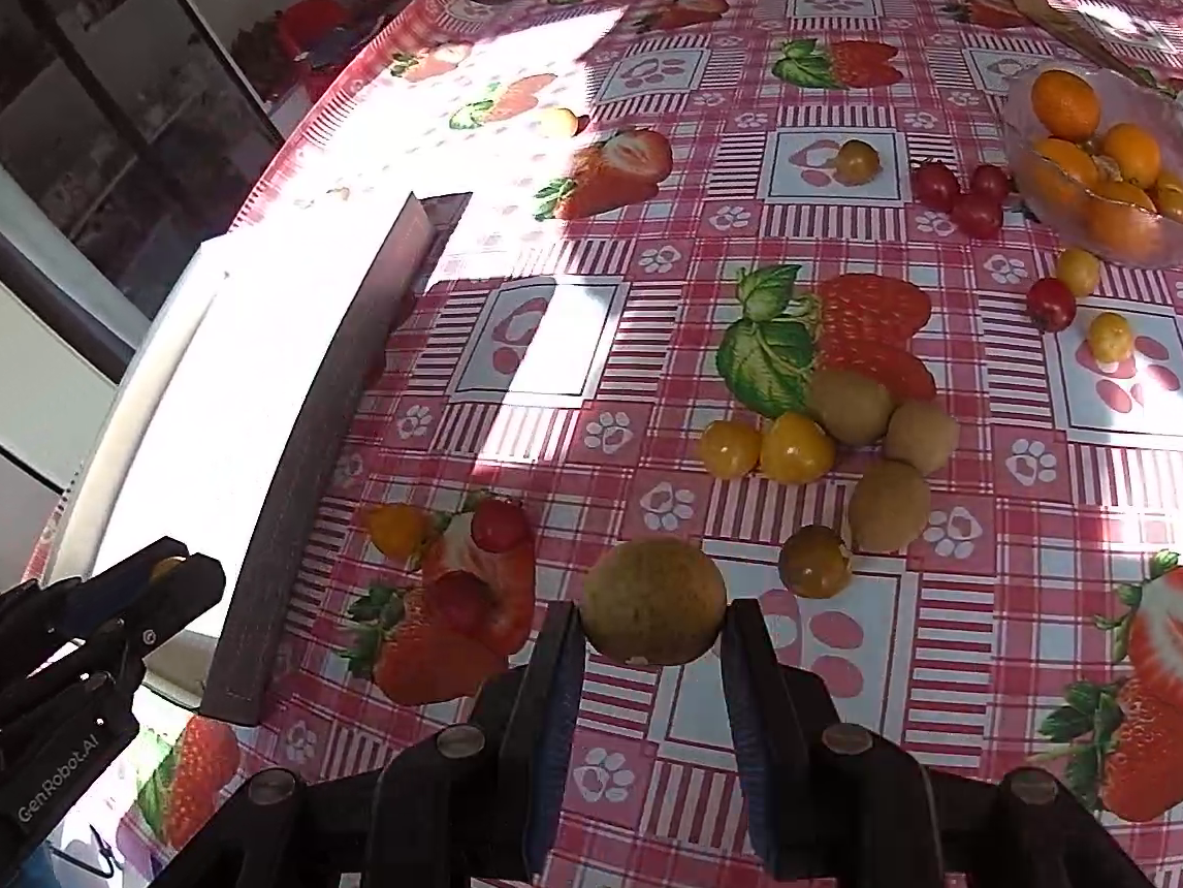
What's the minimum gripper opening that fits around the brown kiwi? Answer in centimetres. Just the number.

2.7

